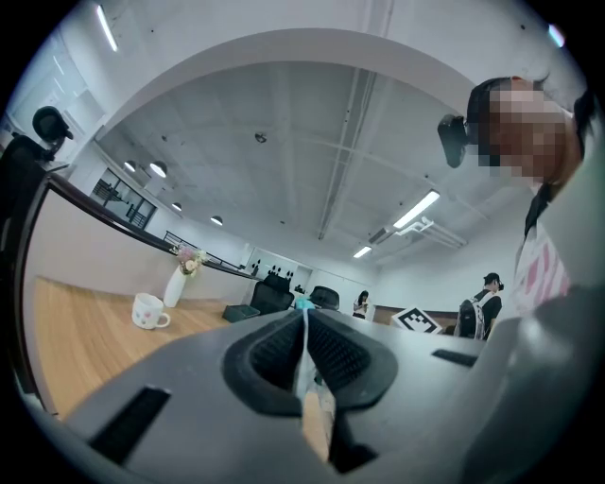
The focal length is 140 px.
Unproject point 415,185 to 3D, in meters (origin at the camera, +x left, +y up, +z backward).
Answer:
(-2.165, 1.060, -2.224)

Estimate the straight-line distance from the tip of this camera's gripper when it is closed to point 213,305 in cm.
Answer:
100.7

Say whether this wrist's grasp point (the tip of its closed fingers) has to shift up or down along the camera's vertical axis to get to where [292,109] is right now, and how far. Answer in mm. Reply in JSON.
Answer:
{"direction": "up", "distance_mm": 2362}

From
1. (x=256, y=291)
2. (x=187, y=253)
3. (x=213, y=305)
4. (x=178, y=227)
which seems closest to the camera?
(x=187, y=253)

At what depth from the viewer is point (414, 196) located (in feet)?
7.938

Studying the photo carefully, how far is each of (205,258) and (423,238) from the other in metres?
4.328

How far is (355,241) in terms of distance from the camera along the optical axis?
507.6 cm

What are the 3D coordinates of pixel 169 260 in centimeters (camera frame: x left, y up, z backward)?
(62.1, -9.2, -52.3)

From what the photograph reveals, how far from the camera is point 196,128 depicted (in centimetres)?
253.0

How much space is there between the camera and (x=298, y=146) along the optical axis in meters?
2.671

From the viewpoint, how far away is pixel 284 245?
531.7cm

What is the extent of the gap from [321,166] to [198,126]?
3.270 m

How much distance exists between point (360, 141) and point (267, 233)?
4.351 m

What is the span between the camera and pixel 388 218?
3362 millimetres

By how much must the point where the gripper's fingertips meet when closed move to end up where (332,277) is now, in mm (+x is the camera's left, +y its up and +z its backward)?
(-1077, -1286, -4953)

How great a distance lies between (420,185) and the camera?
7.098 feet

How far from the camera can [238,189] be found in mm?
4609

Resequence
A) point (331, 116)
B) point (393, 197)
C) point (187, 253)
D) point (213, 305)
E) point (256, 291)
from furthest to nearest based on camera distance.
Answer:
point (393, 197), point (331, 116), point (256, 291), point (213, 305), point (187, 253)

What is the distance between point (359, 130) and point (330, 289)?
228.5 centimetres

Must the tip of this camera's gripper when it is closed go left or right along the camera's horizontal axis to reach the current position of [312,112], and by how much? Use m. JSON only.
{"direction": "right", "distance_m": 0.159}

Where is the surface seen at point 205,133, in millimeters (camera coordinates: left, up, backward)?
(2464, 2731, -2709)

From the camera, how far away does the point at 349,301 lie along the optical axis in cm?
481.3

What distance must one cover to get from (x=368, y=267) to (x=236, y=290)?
511.3 centimetres

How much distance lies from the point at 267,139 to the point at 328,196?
1.925m

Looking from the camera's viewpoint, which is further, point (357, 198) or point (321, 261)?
point (321, 261)

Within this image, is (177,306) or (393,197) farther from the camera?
(393,197)
